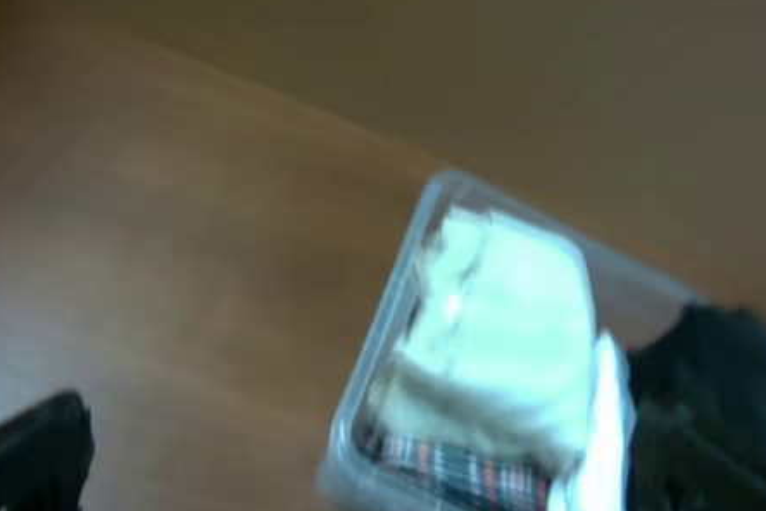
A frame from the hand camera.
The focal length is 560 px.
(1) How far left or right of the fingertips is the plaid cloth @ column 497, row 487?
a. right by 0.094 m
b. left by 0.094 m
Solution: a
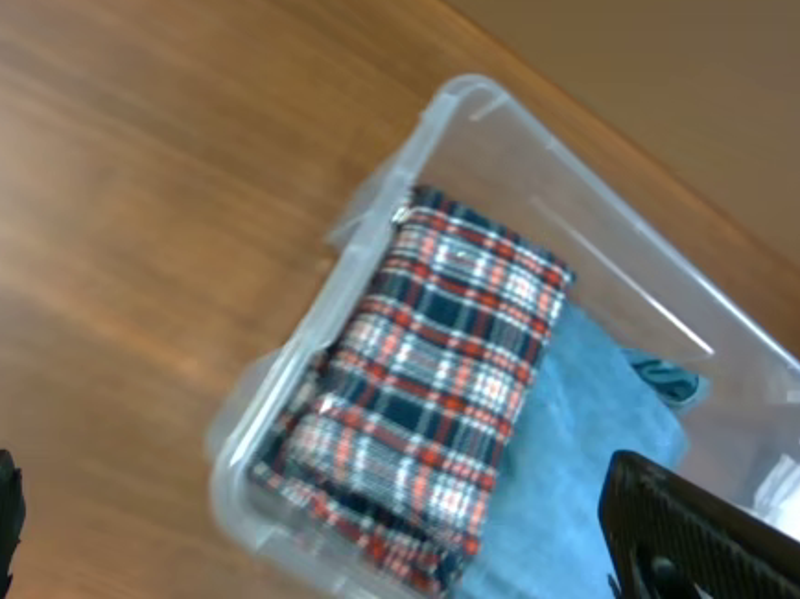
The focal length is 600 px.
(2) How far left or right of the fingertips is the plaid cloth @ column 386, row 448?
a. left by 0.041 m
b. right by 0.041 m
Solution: b
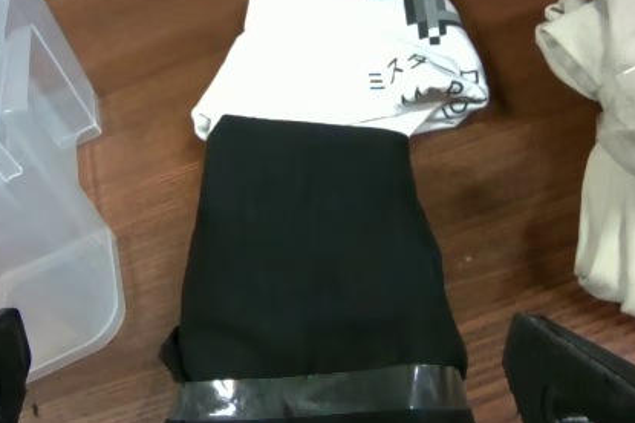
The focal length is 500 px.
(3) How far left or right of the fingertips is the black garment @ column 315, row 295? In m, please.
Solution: right by 0.013 m
